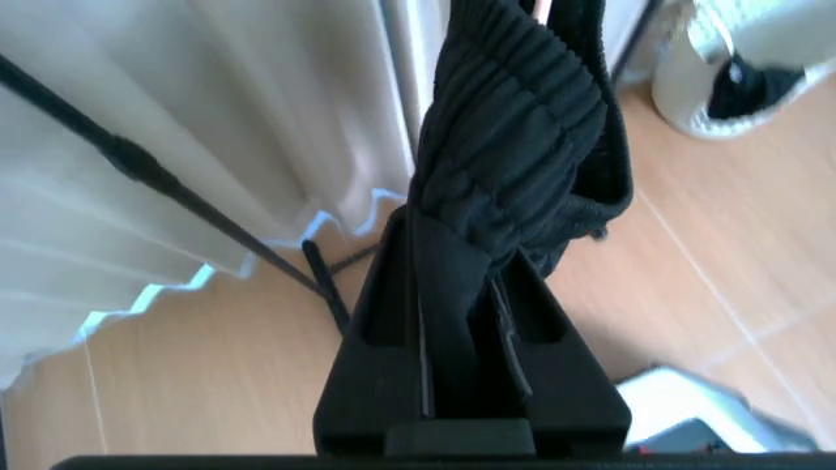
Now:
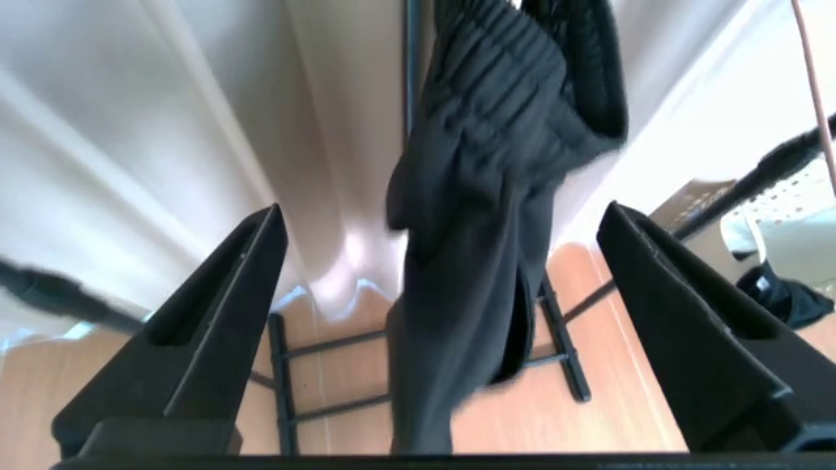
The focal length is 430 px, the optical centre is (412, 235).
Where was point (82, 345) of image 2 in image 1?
[150, 313]
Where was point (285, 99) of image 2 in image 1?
out of view
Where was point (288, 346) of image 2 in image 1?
[326, 265]
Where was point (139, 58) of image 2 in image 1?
out of view
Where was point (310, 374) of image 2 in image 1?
[353, 283]
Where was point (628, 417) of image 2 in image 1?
[645, 241]
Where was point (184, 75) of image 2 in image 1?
out of view
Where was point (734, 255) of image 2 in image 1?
[706, 59]
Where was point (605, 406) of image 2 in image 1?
[622, 238]
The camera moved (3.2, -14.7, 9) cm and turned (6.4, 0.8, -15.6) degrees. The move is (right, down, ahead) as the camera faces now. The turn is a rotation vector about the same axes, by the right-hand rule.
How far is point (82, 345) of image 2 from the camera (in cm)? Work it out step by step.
Same point in image 1: (150, 313)
Lens distortion: small
Corrected for the turn = (150, 313) rotated by (-6.4, -0.8, 15.6) degrees = (119, 287)
Parallax in y = 287 - 345 = -58 px
Pixels from centre = 287 - 235 = 52 px
Depth = (focal length · move down - pixels from centre · move ahead) / parallax = (430 · (-14.7) - 52 · 9) / (-58) = (-6321 - 468) / (-58) = -6789 / (-58) = 117.1 cm
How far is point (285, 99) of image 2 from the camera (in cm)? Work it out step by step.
Same point in image 1: out of view, so can't triangulate
Estimated depth ≈ 52.6 cm
